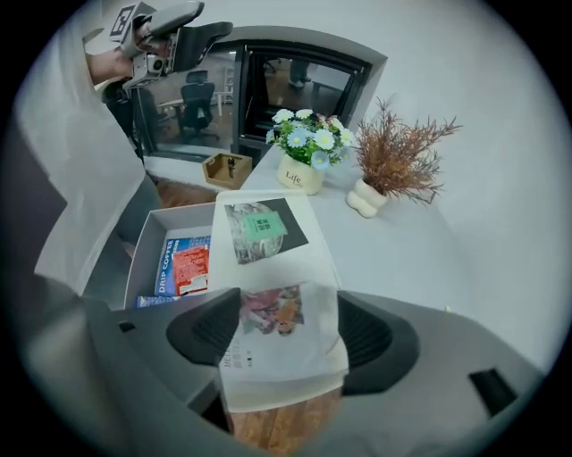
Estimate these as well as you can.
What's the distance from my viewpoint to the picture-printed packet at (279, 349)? That's 9.4 centimeters.
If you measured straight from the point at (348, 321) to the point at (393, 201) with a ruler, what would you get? Looks like 53.5 centimeters.
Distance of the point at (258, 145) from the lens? It's roughly 115.0 centimeters from the lens.
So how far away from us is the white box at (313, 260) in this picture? Around 15.1 centimeters.
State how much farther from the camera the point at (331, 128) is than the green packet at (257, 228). I'd say 7.5 centimeters.
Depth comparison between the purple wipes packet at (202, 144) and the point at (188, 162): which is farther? There isn't a purple wipes packet in this view.
